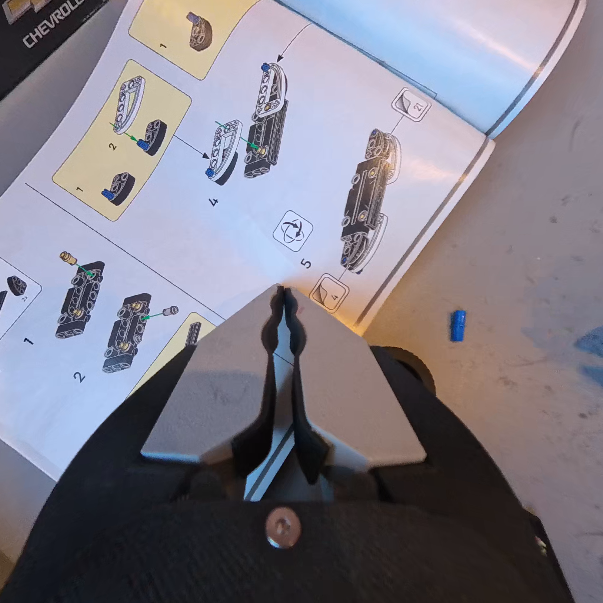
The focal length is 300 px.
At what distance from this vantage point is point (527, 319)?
16.3 centimetres

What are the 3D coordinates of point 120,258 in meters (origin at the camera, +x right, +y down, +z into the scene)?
(-0.092, -0.021, 0.148)

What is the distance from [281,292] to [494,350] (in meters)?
0.12

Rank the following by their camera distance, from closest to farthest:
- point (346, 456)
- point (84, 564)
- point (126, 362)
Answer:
point (84, 564)
point (346, 456)
point (126, 362)

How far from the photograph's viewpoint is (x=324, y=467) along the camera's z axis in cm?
7.0

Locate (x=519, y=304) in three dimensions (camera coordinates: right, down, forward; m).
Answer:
(0.115, 0.002, 0.165)

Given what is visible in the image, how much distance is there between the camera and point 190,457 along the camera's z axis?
61 mm

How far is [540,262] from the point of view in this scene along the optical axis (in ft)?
0.56

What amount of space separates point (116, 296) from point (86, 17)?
0.554 feet

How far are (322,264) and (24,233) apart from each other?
0.499 feet

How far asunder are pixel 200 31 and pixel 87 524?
8.01 inches

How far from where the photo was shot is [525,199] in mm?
175

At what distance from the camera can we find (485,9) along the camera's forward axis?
0.483ft

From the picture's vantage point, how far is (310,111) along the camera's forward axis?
0.15 meters

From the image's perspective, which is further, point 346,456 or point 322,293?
point 322,293

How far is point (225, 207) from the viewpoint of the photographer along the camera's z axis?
15.3cm

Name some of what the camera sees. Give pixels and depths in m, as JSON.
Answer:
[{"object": "open instruction booklet", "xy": [199, 194], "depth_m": 0.154}, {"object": "blue pin", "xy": [457, 326], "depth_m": 0.156}]
